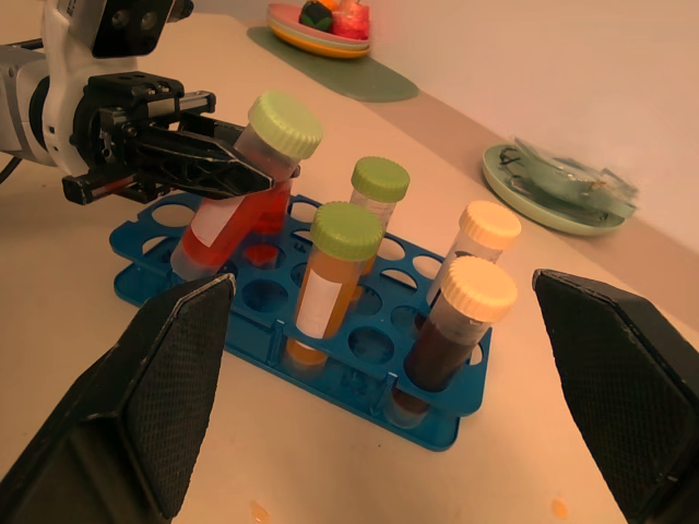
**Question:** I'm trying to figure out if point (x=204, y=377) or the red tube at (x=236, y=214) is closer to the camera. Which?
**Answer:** point (x=204, y=377)

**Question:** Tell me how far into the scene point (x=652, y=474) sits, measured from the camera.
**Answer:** 6.3 centimeters

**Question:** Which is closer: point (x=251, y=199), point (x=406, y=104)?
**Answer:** point (x=251, y=199)

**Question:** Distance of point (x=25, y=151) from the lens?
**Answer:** 23.7 centimeters

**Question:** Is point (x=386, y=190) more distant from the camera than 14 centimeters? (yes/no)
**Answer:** yes

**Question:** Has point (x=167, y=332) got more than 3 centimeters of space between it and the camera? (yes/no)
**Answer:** yes

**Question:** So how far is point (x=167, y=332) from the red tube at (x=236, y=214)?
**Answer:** 16.5 centimeters

